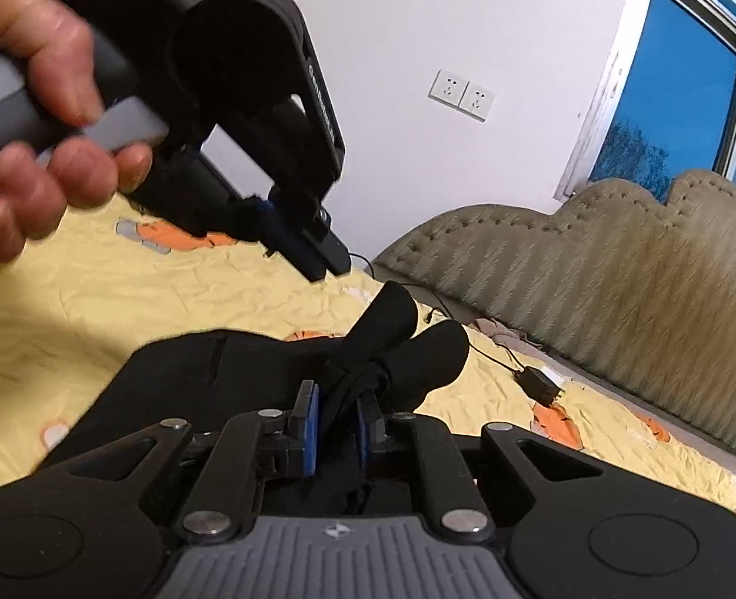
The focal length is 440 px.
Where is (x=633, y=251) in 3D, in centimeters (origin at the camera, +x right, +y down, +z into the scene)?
(78.9, -13.8, 113.2)

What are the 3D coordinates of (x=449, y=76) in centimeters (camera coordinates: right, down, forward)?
(23.9, -63.0, 113.0)

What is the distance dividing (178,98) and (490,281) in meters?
1.129

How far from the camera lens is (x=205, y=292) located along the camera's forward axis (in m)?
0.434

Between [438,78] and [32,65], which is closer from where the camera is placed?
[32,65]

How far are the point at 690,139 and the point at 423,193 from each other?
0.997 metres

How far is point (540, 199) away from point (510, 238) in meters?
0.161

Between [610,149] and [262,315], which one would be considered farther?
[610,149]

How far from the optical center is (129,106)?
12.0 cm

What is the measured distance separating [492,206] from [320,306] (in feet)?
2.518

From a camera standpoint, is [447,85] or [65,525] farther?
[447,85]

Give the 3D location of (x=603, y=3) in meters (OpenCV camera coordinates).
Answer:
(0.775, -0.936, 1.027)

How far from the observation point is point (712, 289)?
113.8 cm

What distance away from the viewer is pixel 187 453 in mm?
80

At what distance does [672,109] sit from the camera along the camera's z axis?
1124 mm

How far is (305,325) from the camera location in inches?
18.97

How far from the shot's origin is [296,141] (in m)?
0.157

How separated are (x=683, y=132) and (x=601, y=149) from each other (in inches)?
14.58

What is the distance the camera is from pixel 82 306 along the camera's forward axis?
0.290 m

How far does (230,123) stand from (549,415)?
0.572m

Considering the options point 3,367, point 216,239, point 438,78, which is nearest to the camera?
point 3,367

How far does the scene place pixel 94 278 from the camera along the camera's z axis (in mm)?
337

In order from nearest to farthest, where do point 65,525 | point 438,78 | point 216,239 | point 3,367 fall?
point 65,525
point 3,367
point 216,239
point 438,78
